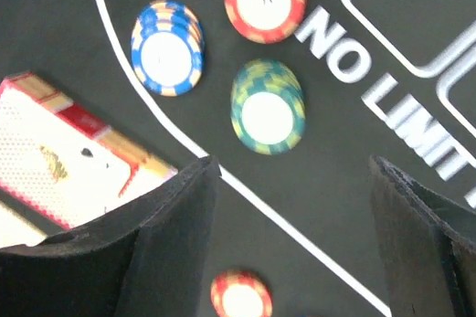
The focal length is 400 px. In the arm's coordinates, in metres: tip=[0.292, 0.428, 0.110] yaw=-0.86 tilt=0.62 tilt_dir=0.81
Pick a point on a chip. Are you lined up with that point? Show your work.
Chip: pixel (240, 297)
Going straight down, the gripper lands at: (300, 138)
Error right in the image ≈ -0.041 m
Error up in the image ≈ -0.118 m
Image right, in the arm's axes = (cos(yaw), sin(yaw)) = (cos(-0.86), sin(-0.86)) = (0.652, -0.758)
Image up, in the arm's axes = (-sin(yaw), cos(yaw)) = (0.758, 0.652)
Move = error right × image right + error up × image up = -0.041 × (0.652, -0.758) + (-0.118) × (0.758, 0.652) = (-0.116, -0.046) m
Goal = tip + move = (0.292, 0.428) + (-0.116, -0.046) = (0.176, 0.382) m
Length of the move = √((-0.116)² + (-0.046)²) = 0.125 m
Lined up (within 0.02 m)? 0.125 ≥ 0.02, so no
